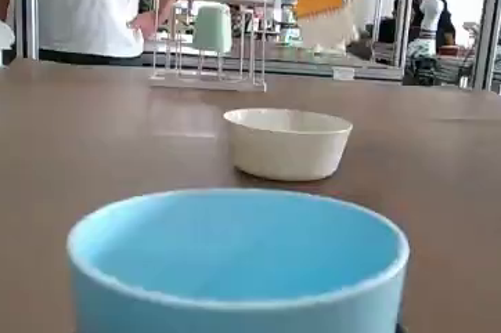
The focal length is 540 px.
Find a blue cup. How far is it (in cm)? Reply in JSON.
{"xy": [237, 311], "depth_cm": 8.4}
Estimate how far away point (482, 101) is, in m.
1.183
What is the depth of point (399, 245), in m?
0.117
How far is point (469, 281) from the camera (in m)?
0.300
